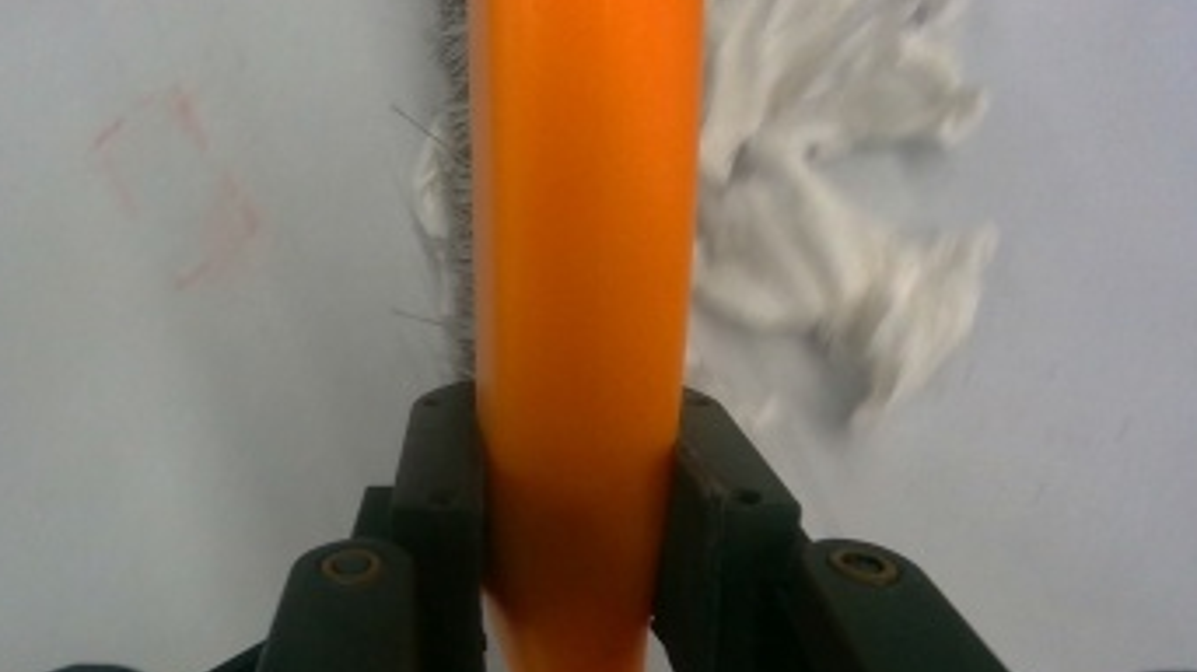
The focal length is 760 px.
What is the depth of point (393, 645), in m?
0.061
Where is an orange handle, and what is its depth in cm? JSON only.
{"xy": [582, 47], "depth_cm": 7.3}
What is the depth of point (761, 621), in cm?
7.6
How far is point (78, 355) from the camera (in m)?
0.175
